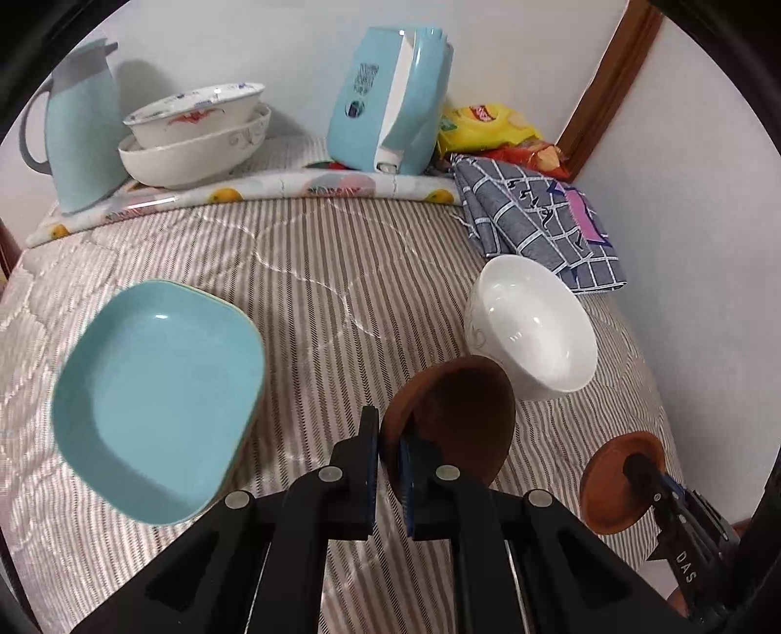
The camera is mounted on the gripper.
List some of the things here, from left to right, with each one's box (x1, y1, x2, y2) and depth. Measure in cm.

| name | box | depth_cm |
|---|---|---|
| white bowl | [119, 104, 270, 188] | 21.3 |
| yellow snack bag | [436, 104, 542, 158] | 35.1 |
| folded checkered cloth | [452, 156, 627, 293] | 27.8 |
| white bowl | [465, 255, 597, 400] | 24.7 |
| red snack bag | [477, 140, 571, 181] | 34.1 |

